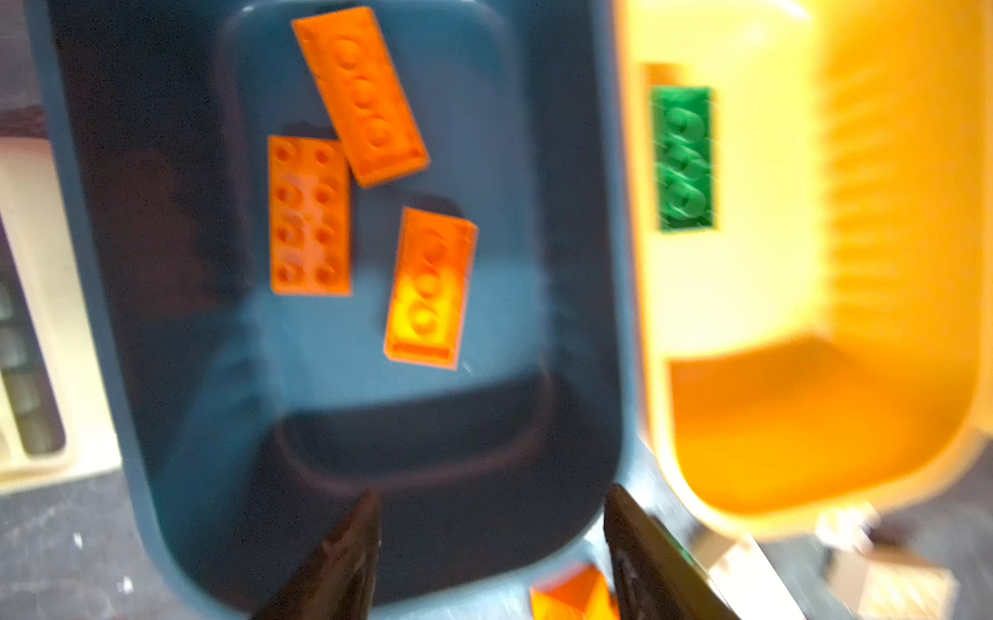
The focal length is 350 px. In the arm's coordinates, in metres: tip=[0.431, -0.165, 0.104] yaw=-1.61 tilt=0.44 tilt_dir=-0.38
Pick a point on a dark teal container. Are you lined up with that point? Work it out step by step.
Dark teal container: pixel (160, 322)
Going straight down, the gripper lands at: (466, 402)
Error right in the image ≈ -0.105 m
Error up in the image ≈ 0.046 m
Image right, in the arm's axes = (cos(yaw), sin(yaw)) = (cos(-1.61), sin(-1.61)) = (-0.039, -0.999)
Image up, in the arm's axes = (-sin(yaw), cos(yaw)) = (0.999, -0.039)
Move = error right × image right + error up × image up = -0.105 × (-0.039, -0.999) + 0.046 × (0.999, -0.039) = (0.050, 0.103) m
New position = tip + move = (0.431, -0.165) + (0.050, 0.103) = (0.481, -0.062) m
Distance to move = √(0.050² + 0.103²) = 0.114 m
Lined up (within 0.02 m)? 0.114 ≥ 0.02, so no
